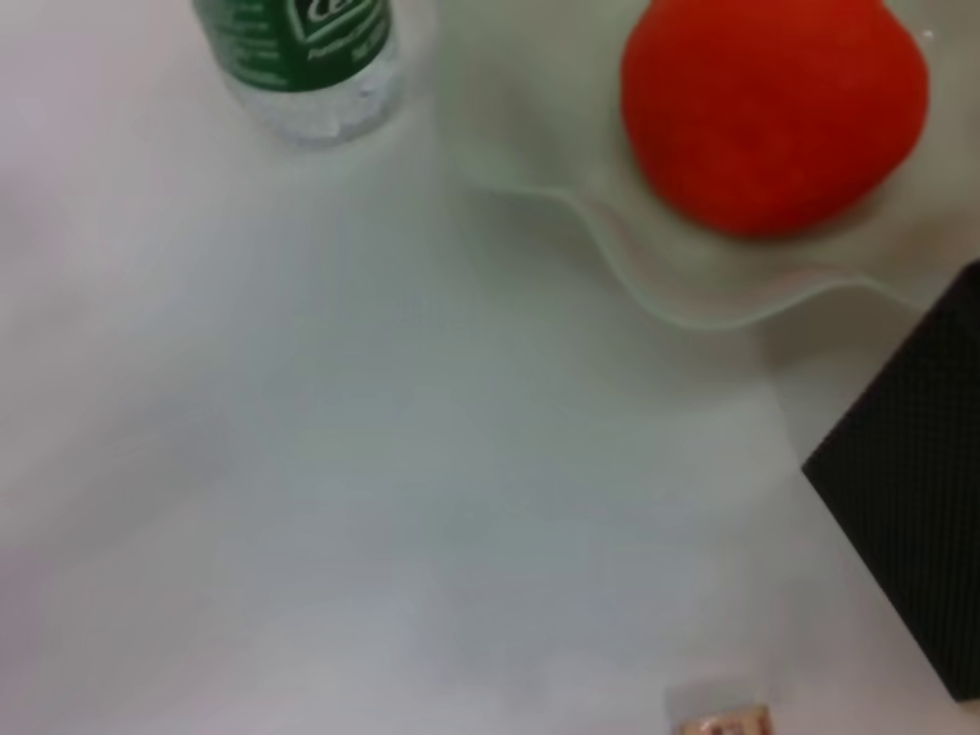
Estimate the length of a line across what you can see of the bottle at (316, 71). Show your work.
True size ~ 5.6 cm
Edges: (224, 71), (398, 71)
Apparent size = 398 - 224 = 174 px
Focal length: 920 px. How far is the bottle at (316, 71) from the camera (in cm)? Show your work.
Depth = focal length * true size / apparent size = 920 * 5.6 / 174 = 29.6 cm
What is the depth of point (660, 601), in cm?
25.0
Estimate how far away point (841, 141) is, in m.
0.251
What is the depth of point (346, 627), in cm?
25.0
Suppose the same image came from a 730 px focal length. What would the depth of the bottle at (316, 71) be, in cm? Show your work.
Depth = focal length * true size / apparent size = 730 * 5.6 / 174 = 23.5 cm
